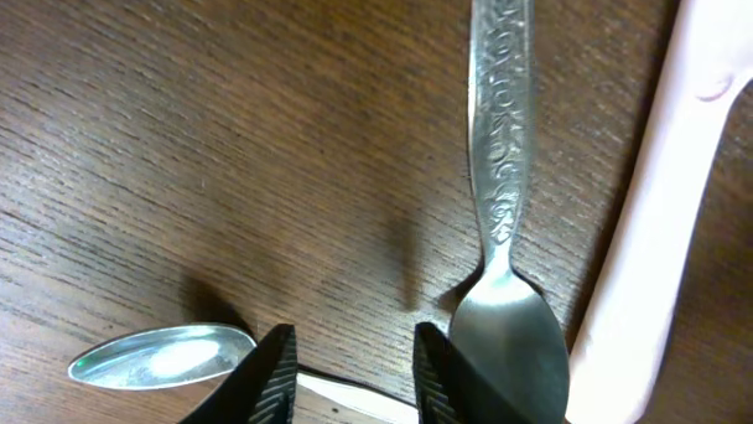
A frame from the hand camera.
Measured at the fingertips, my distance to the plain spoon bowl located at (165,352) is 0.045 m.
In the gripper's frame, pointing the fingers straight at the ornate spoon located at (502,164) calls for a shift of 0.030 m to the right and 0.043 m up.
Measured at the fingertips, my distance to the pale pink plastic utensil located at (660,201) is 0.074 m.
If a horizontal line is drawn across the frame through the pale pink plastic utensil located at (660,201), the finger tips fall below it.
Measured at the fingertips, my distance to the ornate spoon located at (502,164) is 0.053 m.
